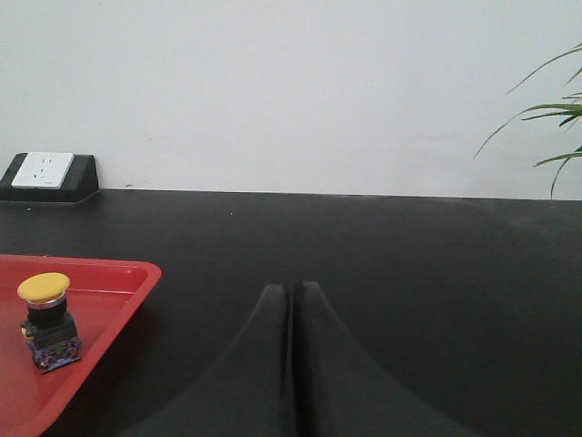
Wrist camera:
What is the depth value of the spot at pixel (61, 81)? Report lengths in cm. A rough figure will do. Don't use digits.

Eighty-four centimetres

Guess how far the spot at pixel (397, 241) is from the lens. Report lengths in cm. A rough figure will do. Don't use digits.

Sixty-seven centimetres

how much behind the spot at pixel (98, 320) is the spot at pixel (189, 189)
Report lengths in cm. A rough figure will do. Don't use digits.

Forty-four centimetres

